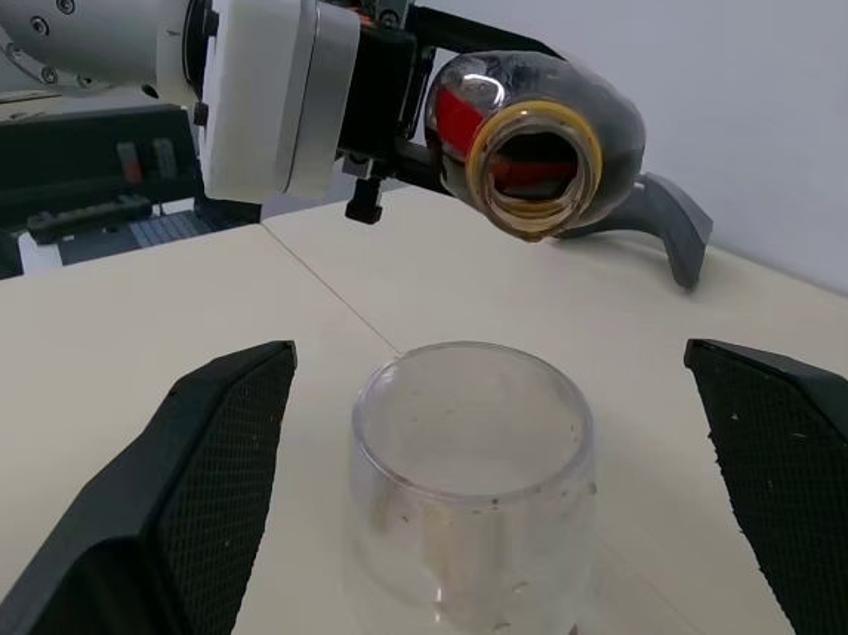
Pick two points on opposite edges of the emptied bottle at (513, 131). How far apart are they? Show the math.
True size ≈ 5.6 cm
Edges: (432, 84), (625, 197)
Apparent size = √((625 - 432)² + (197 - 84)²) = 224 px
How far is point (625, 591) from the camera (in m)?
0.295
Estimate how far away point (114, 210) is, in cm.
97.6
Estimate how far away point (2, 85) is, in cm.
20.0
